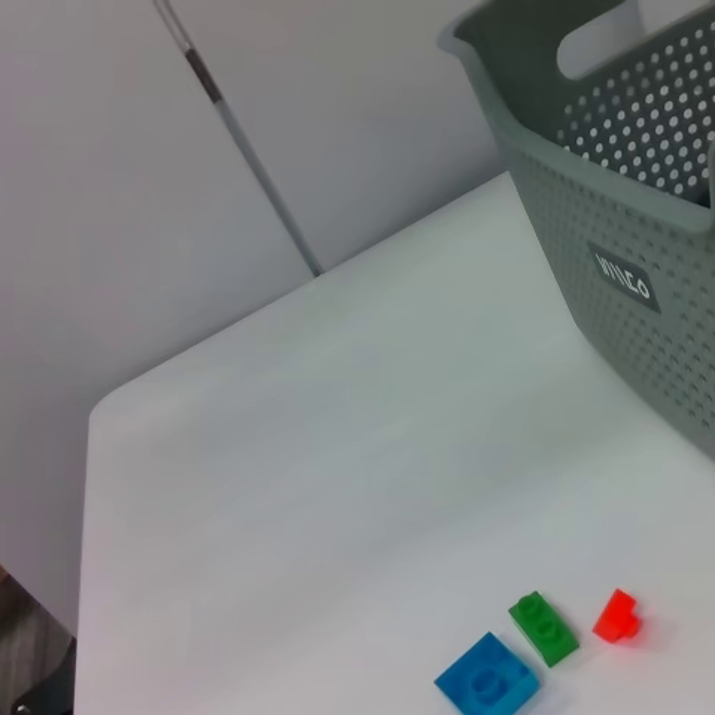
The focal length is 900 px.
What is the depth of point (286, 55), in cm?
70.5
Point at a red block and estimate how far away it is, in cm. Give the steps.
Position in the image: (617, 615)
Opposite edges: (608, 641), (634, 597)
Apparent size = sqrt((634 - 608)^2 + (641 - 597)^2) = 51 px
Physical size: about 2.0 cm
Depth = focal length * physical size / apparent size = 900 * 2.0 / 51 = 35.3 cm
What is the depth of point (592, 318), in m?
0.472
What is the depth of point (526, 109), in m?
0.516
